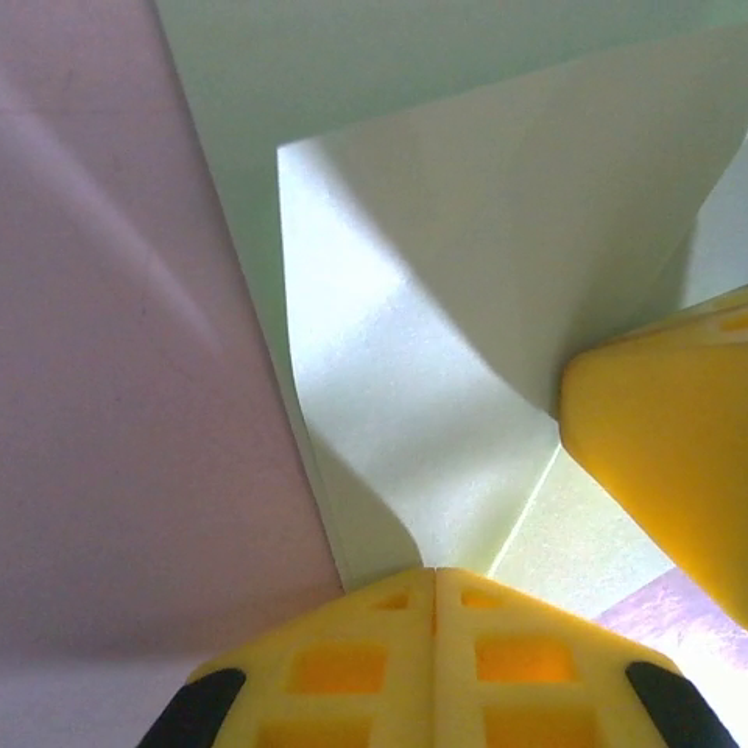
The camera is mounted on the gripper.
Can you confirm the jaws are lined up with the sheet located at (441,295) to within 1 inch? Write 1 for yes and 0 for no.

0

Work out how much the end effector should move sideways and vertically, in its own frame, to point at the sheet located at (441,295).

0.001 metres right, then 0.046 metres up.

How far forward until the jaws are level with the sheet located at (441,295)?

0.007 metres.

